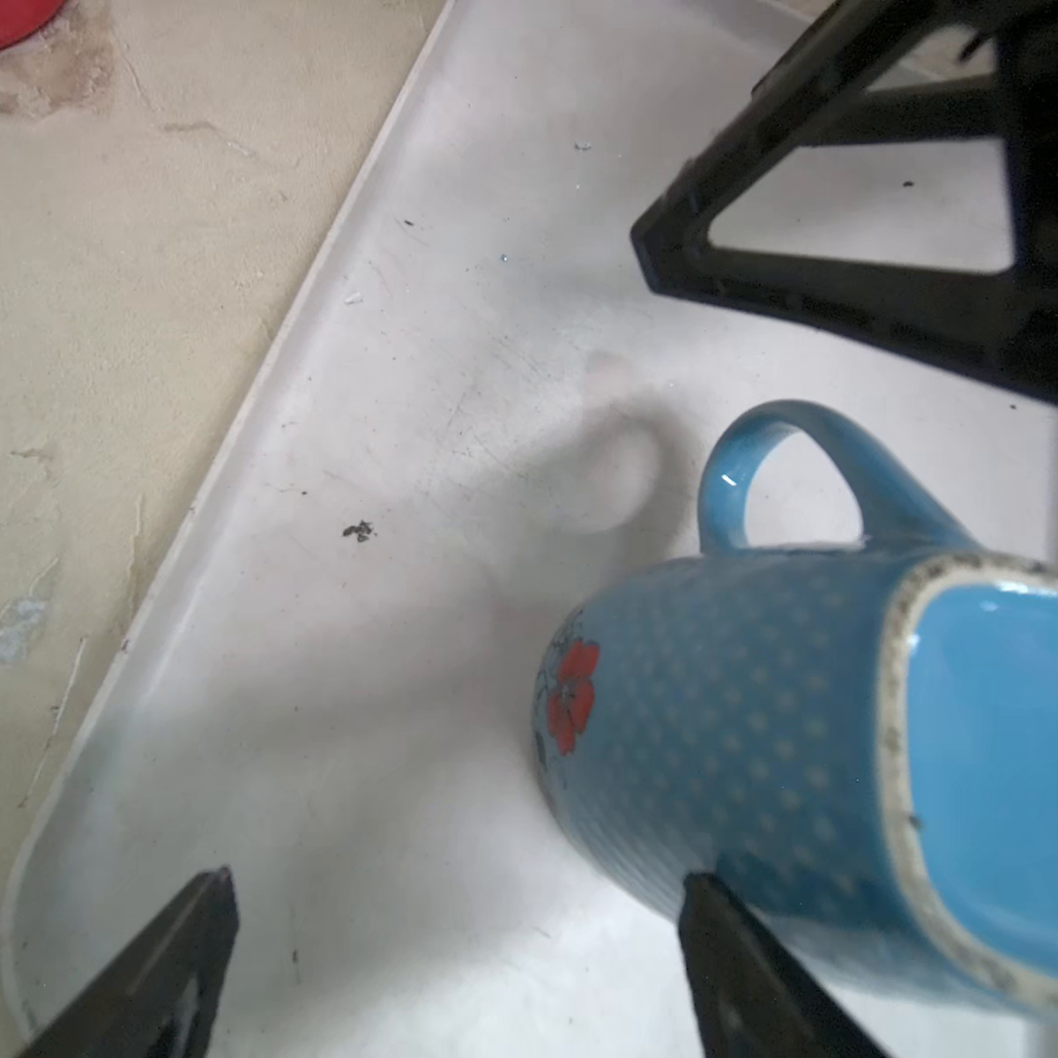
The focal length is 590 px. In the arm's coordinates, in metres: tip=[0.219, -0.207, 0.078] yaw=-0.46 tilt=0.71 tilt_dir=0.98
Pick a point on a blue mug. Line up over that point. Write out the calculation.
Blue mug: at (899, 729)
Spot straight below the gripper: (422, 777)
Offset right in the picture ≈ 0.050 m
Offset up in the picture ≈ 0.019 m
Picture right, in the arm's axes = (cos(yaw), sin(yaw)) = (cos(-0.46), sin(-0.46)) = (0.896, -0.444)
Picture up, in the arm's axes = (-sin(yaw), cos(yaw)) = (0.444, 0.896)
Move = offset right · picture right + offset up · picture up = 0.050 · (0.896, -0.444) + 0.019 · (0.444, 0.896) = (0.053, -0.005) m
Goal = tip + move = (0.219, -0.207) + (0.053, -0.005) = (0.272, -0.212) m
Length of the move = √(0.053² + (-0.005)²) = 0.053 m
Lined up already (within 0.02 m)? 0.053 ≥ 0.02, so no
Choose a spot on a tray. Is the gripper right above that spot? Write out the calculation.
Tray: at (488, 406)
Spot straight below the gripper: (422, 777)
Offset right in the picture ≈ 0.020 m
Offset up in the picture ≈ 0.102 m
Picture right, in the arm's axes = (cos(yaw), sin(yaw)) = (cos(-0.46), sin(-0.46)) = (0.896, -0.444)
Picture up, in the arm's axes = (-sin(yaw), cos(yaw)) = (0.444, 0.896)
Move = offset right · picture right + offset up · picture up = 0.020 · (0.896, -0.444) + 0.102 · (0.444, 0.896) = (0.063, 0.083) m
Goal = tip + move = (0.219, -0.207) + (0.063, 0.083) = (0.282, -0.124) m
Length of the move = √(0.063² + 0.083²) = 0.104 m
Lined up (within 0.02 m)? 0.104 ≥ 0.02, so no
